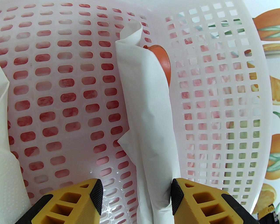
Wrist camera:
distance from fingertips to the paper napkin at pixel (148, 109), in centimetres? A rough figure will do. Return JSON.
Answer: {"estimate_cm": 5}
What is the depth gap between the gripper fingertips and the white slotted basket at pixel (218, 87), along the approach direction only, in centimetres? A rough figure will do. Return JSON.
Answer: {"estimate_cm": 5}
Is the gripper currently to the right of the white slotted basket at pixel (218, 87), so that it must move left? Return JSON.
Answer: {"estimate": false}
